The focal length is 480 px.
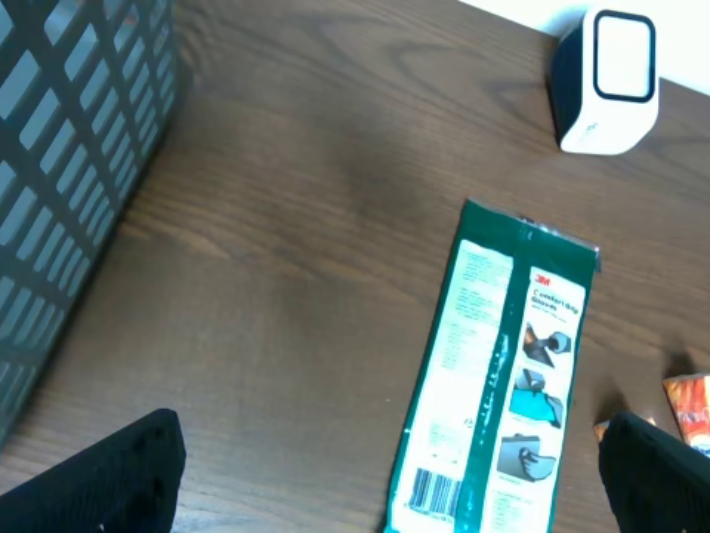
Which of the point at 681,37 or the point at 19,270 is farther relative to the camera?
the point at 681,37

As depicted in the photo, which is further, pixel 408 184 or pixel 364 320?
pixel 408 184

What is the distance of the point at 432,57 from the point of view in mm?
496

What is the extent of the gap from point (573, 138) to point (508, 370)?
0.25 metres

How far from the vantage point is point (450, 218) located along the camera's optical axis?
1.456 feet

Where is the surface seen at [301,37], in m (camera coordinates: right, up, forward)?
(-0.052, 0.223, 0.473)

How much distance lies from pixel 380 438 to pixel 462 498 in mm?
76

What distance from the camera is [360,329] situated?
39.9cm

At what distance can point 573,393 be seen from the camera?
0.41 m

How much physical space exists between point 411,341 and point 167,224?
0.22 m

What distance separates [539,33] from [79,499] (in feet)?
2.00

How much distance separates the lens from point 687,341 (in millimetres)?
452

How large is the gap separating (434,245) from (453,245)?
0.059 feet

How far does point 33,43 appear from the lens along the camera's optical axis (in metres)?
0.20

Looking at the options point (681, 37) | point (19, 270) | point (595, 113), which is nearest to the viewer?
point (19, 270)

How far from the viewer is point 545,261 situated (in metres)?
0.44

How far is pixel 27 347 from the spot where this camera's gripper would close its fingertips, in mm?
290

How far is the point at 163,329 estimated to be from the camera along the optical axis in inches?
14.71

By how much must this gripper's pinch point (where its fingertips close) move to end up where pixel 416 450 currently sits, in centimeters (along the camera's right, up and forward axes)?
(4.2, -10.8, 27.3)

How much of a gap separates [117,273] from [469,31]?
42.5 cm

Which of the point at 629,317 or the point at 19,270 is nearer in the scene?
the point at 19,270

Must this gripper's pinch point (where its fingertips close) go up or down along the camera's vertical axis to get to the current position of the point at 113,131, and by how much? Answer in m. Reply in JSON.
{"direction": "up", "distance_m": 0.116}

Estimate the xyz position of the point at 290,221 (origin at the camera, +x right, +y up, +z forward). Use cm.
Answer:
(-5.4, 3.8, 41.6)

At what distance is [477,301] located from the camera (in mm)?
414

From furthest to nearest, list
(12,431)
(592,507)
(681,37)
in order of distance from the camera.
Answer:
(681,37), (592,507), (12,431)

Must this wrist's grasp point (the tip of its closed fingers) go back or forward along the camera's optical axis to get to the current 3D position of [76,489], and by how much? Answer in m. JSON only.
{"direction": "back", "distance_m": 0.028}

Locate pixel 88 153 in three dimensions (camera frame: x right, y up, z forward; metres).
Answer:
(-0.149, 0.064, 0.280)
